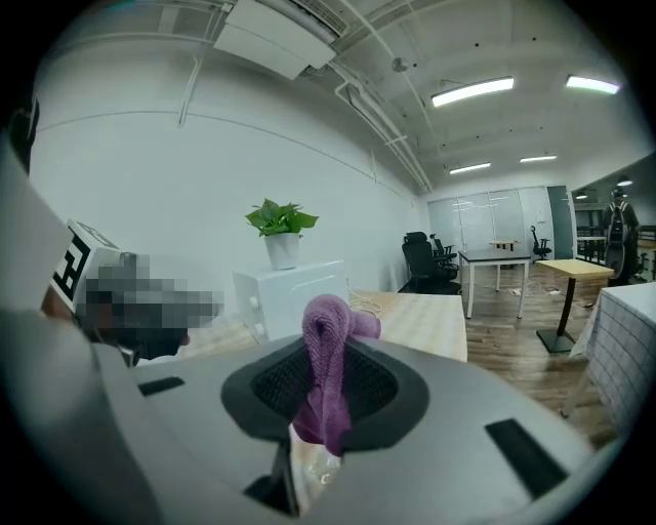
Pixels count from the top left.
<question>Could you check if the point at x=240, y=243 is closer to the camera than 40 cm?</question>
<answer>No.</answer>
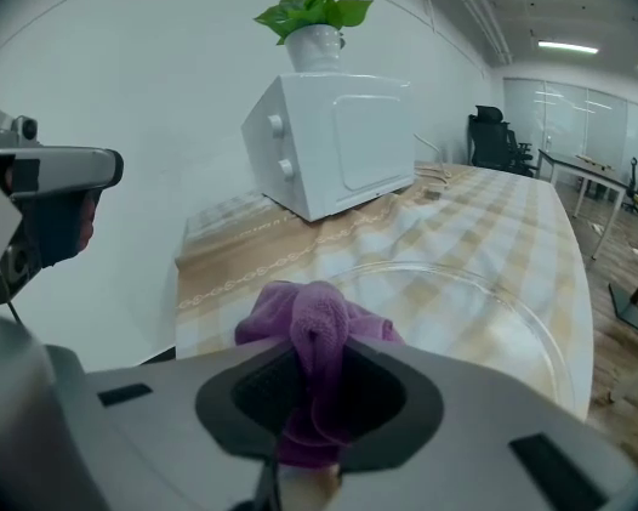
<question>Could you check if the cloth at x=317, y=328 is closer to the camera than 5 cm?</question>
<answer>No.</answer>
